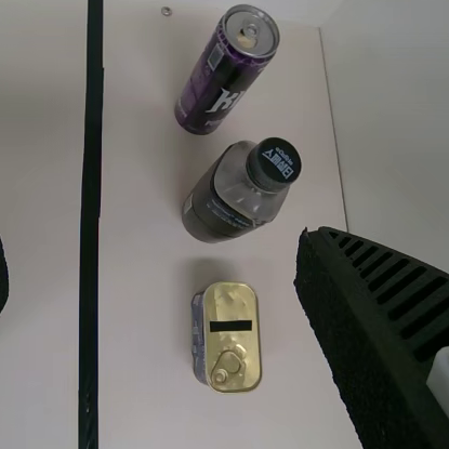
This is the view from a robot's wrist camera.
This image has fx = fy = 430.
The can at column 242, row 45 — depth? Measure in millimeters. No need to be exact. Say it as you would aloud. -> Three hundred sixty-five millimetres
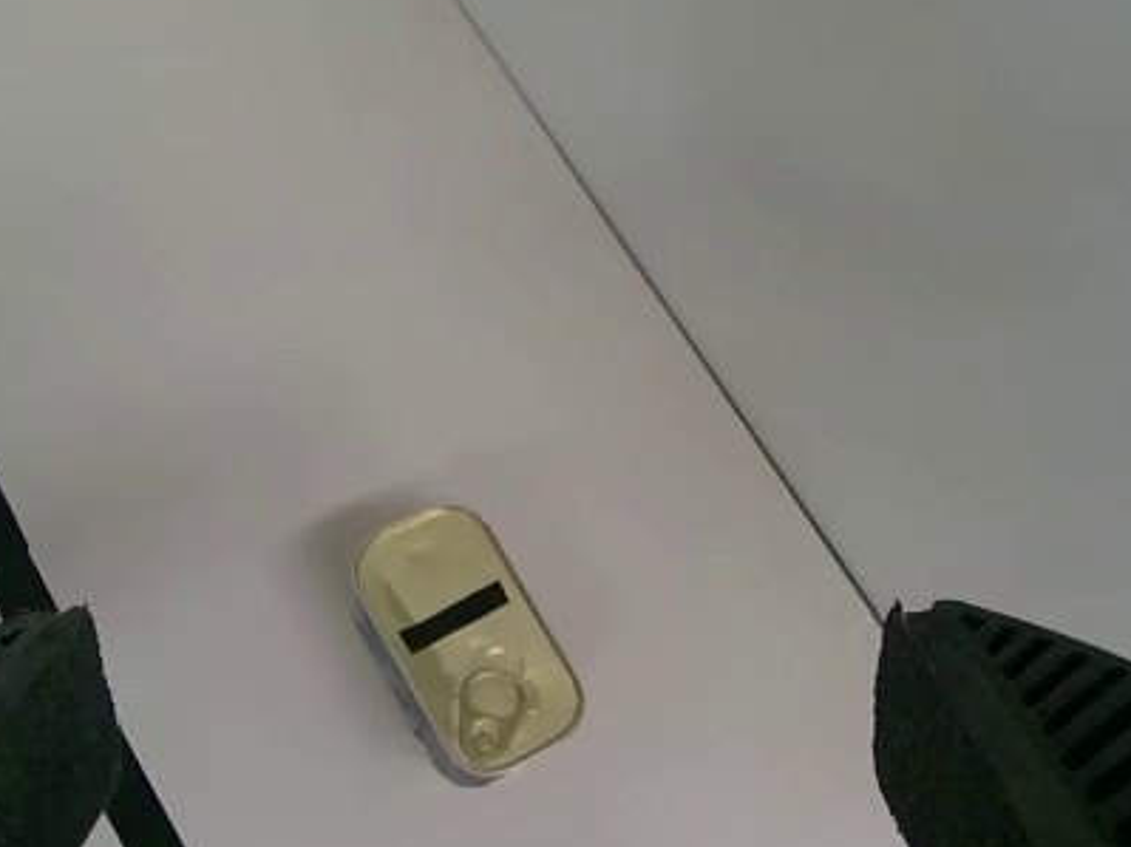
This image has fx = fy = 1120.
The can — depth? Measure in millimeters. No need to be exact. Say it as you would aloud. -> Four hundred ten millimetres
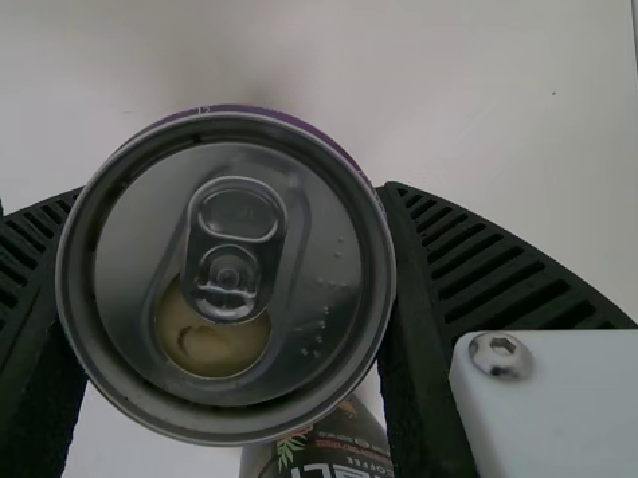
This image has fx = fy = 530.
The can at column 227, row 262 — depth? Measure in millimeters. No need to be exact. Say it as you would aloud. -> Eighty millimetres
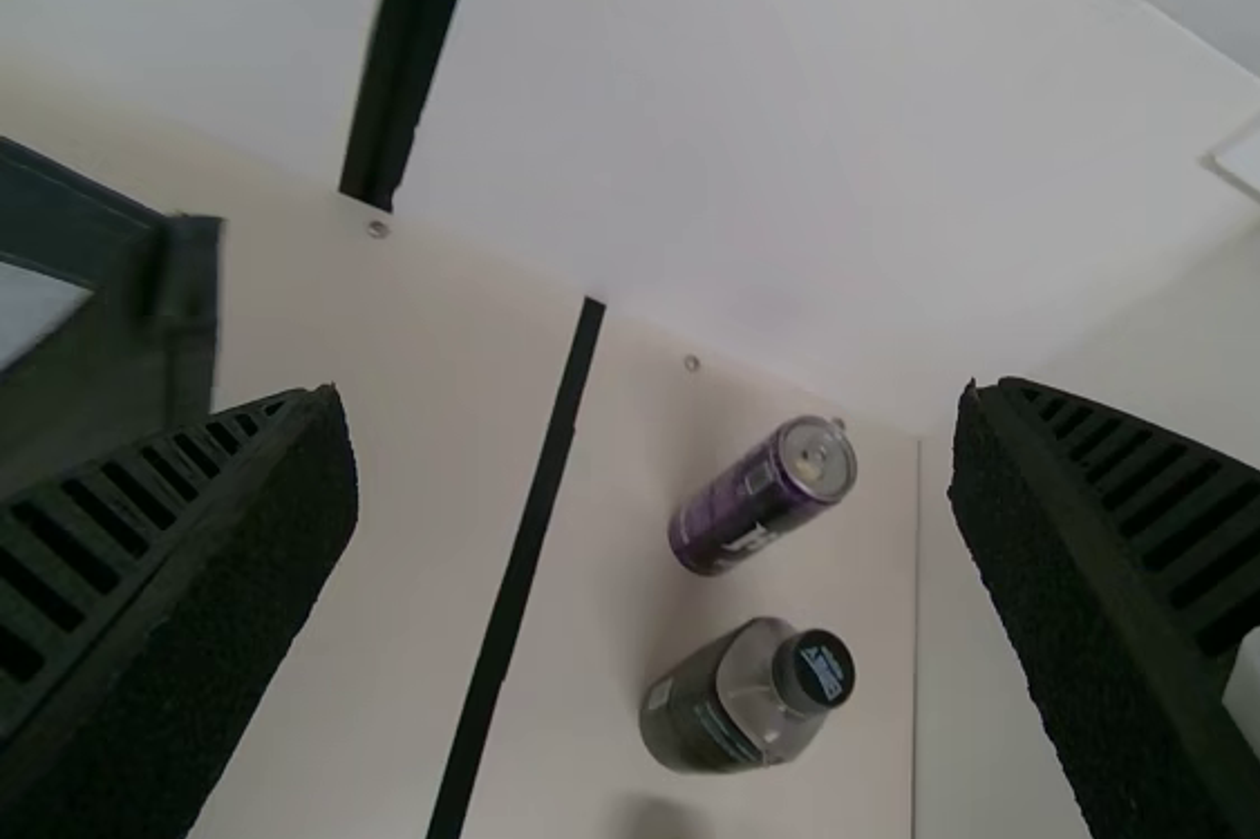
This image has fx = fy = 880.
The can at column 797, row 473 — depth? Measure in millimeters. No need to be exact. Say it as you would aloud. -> Five hundred fourteen millimetres
